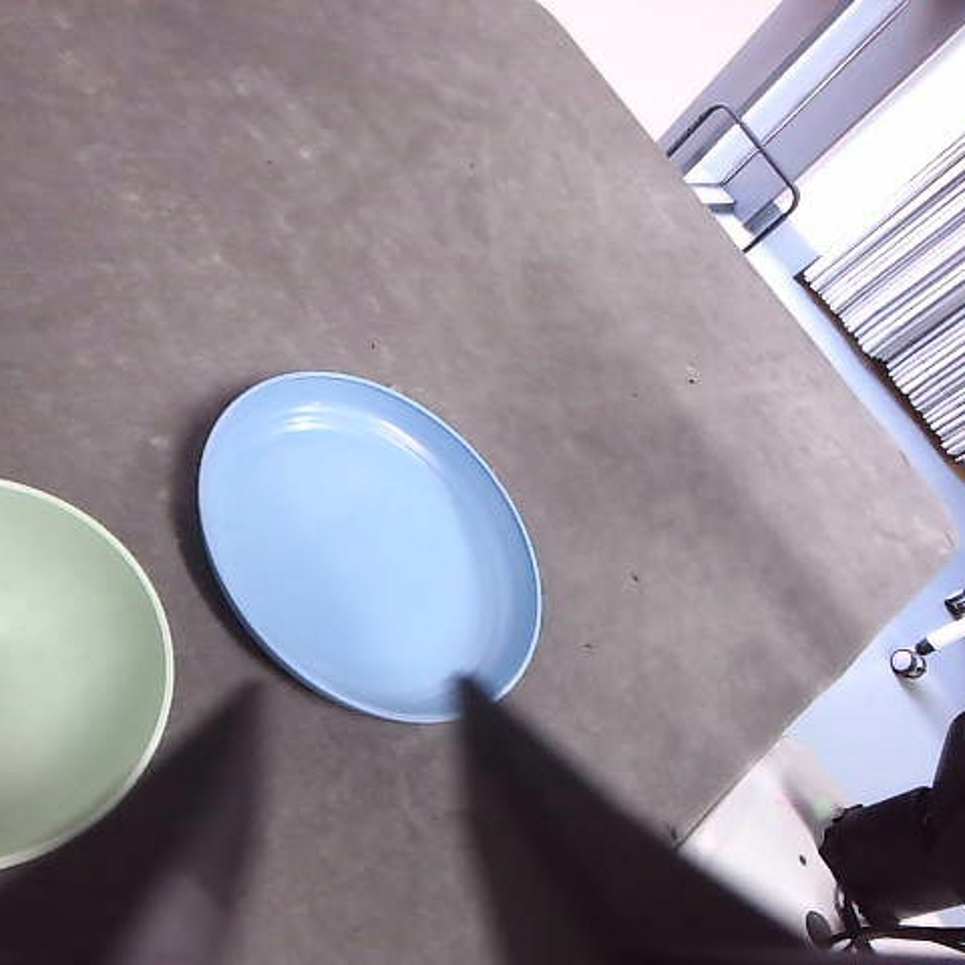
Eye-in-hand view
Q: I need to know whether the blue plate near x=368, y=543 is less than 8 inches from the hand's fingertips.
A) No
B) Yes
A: A
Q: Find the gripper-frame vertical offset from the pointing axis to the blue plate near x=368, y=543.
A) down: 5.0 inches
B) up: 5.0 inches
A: A
